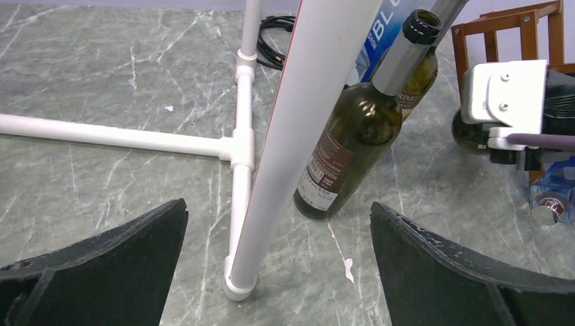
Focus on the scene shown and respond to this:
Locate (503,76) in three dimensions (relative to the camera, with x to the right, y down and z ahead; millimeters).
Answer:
(147, -59, 219)

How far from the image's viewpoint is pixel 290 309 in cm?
38.3

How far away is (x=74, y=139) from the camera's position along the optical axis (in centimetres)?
42.7

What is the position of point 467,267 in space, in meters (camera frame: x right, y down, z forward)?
(0.044, 0.025, 0.077)

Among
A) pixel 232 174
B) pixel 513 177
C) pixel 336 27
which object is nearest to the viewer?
pixel 336 27

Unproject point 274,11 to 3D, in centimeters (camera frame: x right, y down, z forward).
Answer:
(-2.9, -34.4, 74.5)

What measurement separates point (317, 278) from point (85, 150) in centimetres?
35.3

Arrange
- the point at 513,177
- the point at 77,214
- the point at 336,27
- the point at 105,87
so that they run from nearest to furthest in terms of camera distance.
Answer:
the point at 336,27
the point at 77,214
the point at 105,87
the point at 513,177

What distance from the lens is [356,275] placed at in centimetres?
42.7

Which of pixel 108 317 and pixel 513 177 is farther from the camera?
pixel 513 177

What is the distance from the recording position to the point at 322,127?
0.142m

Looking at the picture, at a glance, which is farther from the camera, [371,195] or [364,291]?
[371,195]

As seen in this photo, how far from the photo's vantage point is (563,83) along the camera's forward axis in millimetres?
260

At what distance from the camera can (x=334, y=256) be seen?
0.436 m

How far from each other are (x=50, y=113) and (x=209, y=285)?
333 mm

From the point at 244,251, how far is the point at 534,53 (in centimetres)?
52.4

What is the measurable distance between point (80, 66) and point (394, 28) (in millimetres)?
483

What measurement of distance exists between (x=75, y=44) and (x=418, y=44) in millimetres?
546

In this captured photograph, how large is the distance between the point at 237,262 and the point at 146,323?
0.606ft

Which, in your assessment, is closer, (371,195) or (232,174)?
(232,174)

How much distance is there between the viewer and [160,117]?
49.9 centimetres

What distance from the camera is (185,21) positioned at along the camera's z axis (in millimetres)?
646

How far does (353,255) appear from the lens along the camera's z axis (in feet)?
1.452
